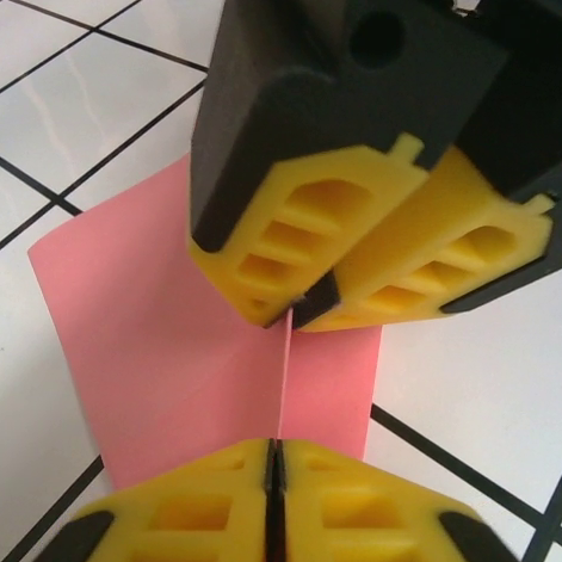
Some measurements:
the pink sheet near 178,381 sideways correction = Left: 1.2 in
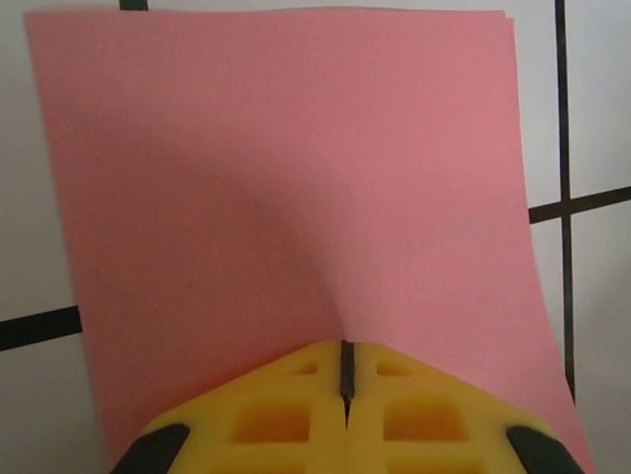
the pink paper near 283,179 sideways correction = Left: 0.4 in
